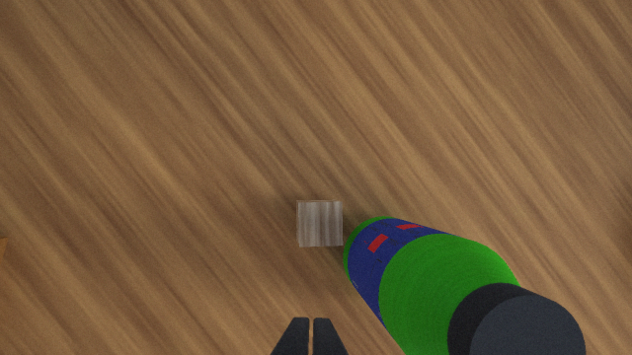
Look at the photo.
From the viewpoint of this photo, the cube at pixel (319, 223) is 8.3 in away.
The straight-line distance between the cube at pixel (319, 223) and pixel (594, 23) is 8.1 in.
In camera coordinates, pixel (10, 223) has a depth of 8.6 in.
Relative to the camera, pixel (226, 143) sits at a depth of 9.0 in.
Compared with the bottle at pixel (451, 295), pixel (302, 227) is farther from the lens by 3.6 in.
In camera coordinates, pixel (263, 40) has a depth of 9.1 in.
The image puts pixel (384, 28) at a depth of 9.4 in.
